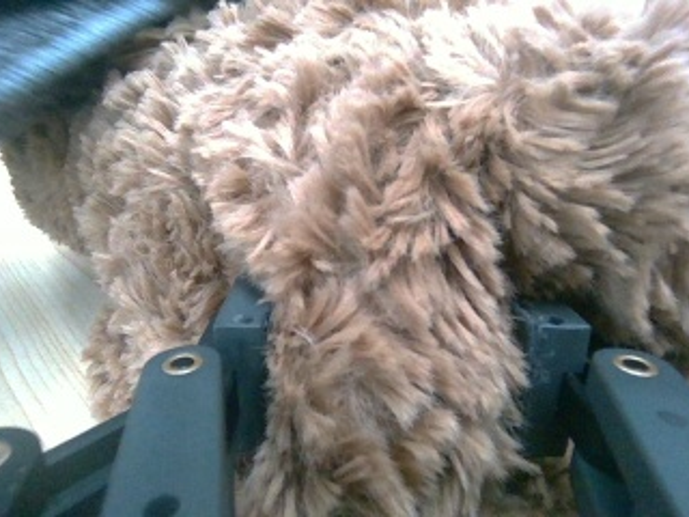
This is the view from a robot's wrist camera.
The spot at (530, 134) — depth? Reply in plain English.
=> The camera sees the spot at (530, 134) at a depth of 0.074 m.
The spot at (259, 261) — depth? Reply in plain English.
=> The camera sees the spot at (259, 261) at a depth of 0.078 m.
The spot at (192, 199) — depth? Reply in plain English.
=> The camera sees the spot at (192, 199) at a depth of 0.096 m.
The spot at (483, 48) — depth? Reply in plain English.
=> The camera sees the spot at (483, 48) at a depth of 0.079 m.
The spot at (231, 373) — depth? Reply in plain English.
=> The camera sees the spot at (231, 373) at a depth of 0.074 m.
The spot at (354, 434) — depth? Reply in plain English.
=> The camera sees the spot at (354, 434) at a depth of 0.071 m.
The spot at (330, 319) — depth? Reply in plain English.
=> The distance from the camera to the spot at (330, 319) comes out to 0.074 m.
